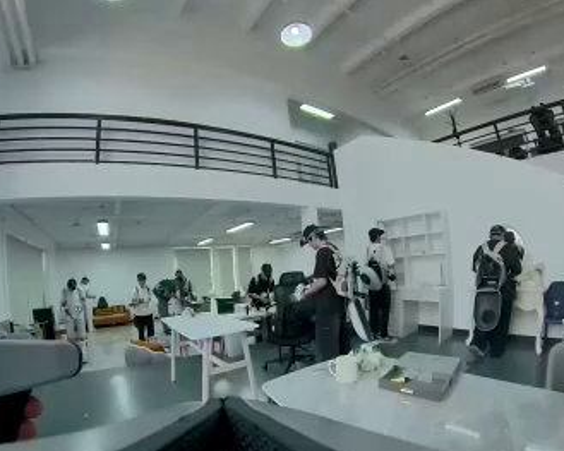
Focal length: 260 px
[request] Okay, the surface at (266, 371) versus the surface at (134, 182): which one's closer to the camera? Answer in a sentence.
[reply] That's the surface at (266, 371).
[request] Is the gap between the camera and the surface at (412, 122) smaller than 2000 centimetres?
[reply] yes
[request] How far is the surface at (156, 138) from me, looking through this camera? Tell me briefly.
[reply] Around 366 centimetres.
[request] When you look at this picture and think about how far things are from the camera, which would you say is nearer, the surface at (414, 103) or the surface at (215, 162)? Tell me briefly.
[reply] The surface at (215, 162), it seems.
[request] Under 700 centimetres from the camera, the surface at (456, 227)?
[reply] yes
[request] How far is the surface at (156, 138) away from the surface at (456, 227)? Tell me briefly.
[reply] Somewhere around 471 centimetres.
